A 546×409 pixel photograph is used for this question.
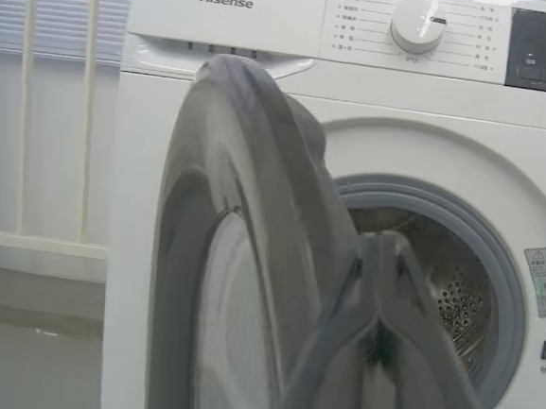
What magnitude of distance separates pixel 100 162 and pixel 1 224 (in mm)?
331

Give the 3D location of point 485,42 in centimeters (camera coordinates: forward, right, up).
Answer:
(42.5, 21.1, 16.3)

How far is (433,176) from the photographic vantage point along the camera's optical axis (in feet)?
1.506

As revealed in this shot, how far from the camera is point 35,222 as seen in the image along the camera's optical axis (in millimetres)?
1339

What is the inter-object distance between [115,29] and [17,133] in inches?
14.82

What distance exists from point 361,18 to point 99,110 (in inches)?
36.18

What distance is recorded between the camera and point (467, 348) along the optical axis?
521 millimetres

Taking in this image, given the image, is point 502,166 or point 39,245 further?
point 39,245

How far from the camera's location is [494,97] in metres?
0.426

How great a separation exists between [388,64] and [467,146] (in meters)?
0.118

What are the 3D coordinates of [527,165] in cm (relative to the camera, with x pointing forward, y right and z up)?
(42.4, 25.4, 3.7)

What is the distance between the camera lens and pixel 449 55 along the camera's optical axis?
434 mm

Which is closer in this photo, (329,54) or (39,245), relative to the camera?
(329,54)

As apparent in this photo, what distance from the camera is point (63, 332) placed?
1.283 m

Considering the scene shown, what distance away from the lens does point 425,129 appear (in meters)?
0.451

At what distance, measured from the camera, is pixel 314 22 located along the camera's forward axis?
462mm

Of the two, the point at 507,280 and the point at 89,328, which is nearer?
the point at 507,280

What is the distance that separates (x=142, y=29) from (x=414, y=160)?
31.2 centimetres

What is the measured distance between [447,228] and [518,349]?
6.27 inches

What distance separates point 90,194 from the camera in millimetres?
1283

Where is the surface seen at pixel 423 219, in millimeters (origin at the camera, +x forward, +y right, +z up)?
(499, 166, -19)
